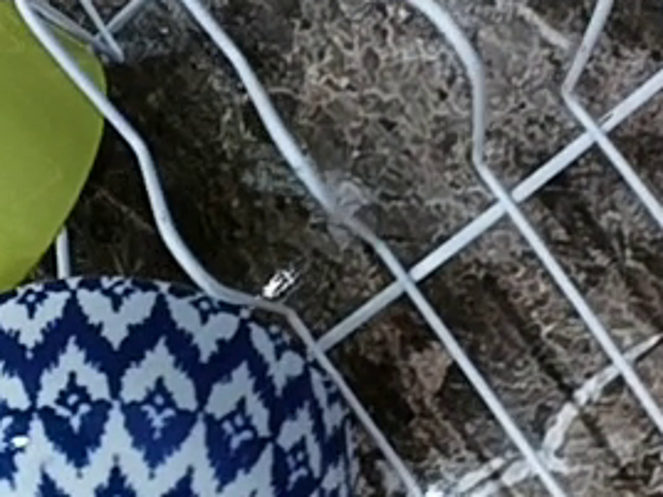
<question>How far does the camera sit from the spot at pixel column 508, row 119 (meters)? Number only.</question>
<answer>0.222</answer>
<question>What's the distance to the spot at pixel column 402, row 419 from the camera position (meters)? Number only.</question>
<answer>0.234</answer>
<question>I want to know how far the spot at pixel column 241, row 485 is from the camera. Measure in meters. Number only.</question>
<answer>0.148</answer>
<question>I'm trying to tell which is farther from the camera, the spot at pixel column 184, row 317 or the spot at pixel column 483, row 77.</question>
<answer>spot at pixel column 483, row 77</answer>
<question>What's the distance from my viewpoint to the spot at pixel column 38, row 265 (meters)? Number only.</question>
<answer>0.179</answer>
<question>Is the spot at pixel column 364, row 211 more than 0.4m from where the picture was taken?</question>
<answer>No</answer>
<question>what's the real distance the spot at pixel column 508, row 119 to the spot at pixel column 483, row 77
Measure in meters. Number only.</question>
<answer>0.013</answer>
